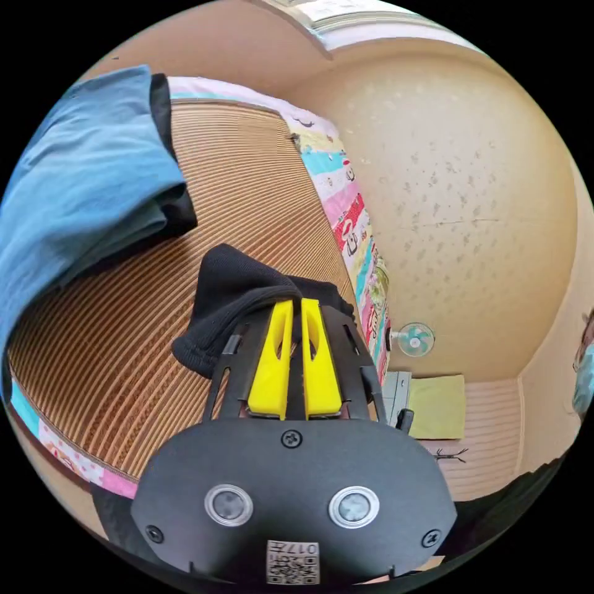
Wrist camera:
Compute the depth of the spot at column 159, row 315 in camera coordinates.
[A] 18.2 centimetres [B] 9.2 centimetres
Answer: [A]
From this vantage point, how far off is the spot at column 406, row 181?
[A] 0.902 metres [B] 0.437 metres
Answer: [A]
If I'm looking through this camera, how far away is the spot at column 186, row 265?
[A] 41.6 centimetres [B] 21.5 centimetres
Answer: [B]
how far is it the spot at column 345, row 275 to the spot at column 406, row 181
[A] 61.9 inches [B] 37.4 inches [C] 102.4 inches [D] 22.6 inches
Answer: [B]
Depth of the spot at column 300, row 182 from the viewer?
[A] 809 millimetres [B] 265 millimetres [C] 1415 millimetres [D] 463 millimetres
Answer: [D]
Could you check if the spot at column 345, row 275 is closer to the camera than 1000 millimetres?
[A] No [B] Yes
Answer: [B]
